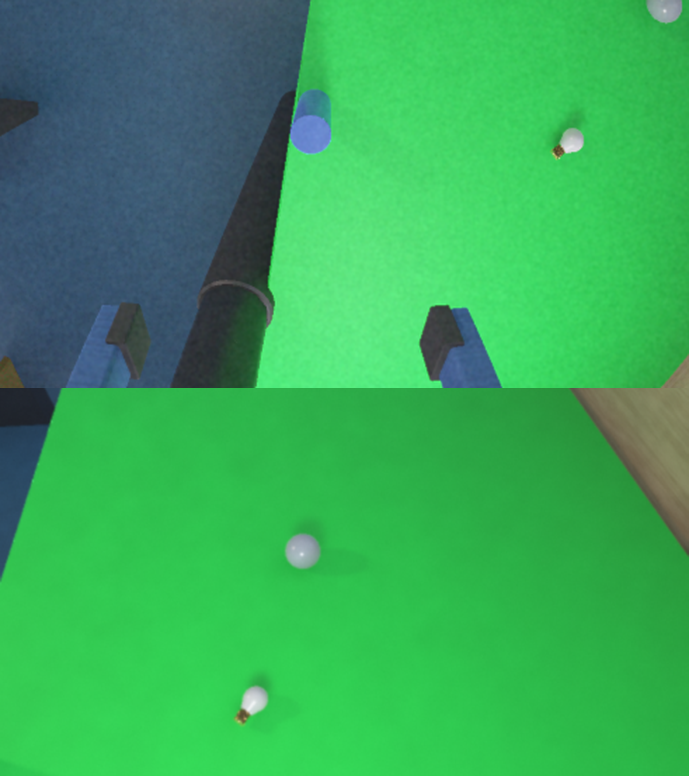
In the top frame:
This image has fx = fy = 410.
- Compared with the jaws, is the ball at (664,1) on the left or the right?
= right
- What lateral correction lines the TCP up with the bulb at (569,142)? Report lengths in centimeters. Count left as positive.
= -26.9
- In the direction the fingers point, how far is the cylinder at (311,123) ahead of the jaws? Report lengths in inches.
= 7.5
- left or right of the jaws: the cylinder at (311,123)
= right
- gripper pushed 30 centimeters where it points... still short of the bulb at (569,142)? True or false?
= False
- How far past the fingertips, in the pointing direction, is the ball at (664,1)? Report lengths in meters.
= 0.209
